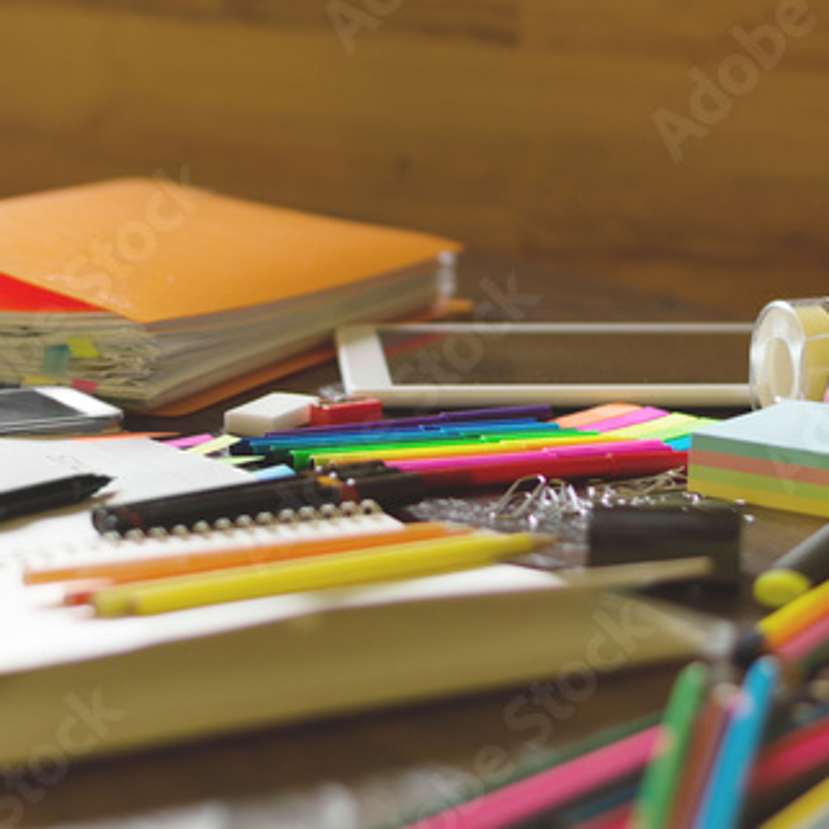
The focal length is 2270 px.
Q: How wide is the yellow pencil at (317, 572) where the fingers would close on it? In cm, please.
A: 0.8 cm
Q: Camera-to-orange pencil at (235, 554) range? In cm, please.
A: 72.1 cm
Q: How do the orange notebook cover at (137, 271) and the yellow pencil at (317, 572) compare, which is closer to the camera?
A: The yellow pencil
